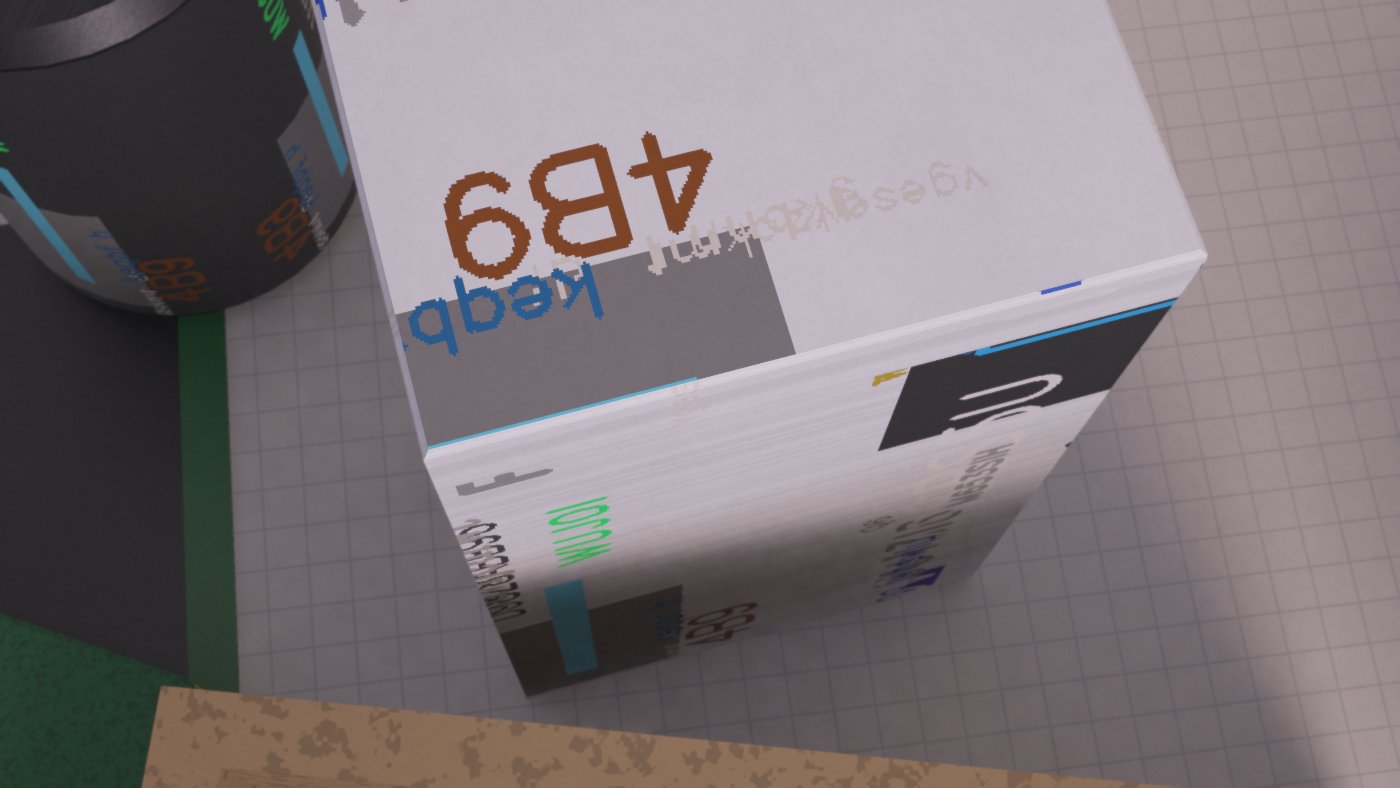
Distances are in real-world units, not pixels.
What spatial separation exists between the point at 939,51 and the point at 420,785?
10.8 centimetres

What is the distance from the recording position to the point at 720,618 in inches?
12.72

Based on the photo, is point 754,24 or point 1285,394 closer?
point 754,24

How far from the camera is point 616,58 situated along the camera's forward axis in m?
0.21

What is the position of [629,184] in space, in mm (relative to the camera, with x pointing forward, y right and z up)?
(203, -8, 23)

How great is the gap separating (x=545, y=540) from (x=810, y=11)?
77mm

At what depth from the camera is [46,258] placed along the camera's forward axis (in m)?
0.35

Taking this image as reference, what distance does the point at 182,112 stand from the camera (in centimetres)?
29.5

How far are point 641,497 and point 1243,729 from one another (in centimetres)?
16.9

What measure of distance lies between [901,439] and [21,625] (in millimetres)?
170

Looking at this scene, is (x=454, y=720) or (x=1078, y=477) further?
(x=1078, y=477)

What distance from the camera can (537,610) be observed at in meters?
0.28

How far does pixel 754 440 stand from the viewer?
0.726 feet

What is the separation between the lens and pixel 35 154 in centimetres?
29.5

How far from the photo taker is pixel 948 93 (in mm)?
208

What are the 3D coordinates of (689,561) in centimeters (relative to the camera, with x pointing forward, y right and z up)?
(27.4, -0.2, -2.5)

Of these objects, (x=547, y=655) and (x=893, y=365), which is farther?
(x=547, y=655)

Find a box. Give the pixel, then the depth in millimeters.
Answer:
(747, 291), 199 millimeters
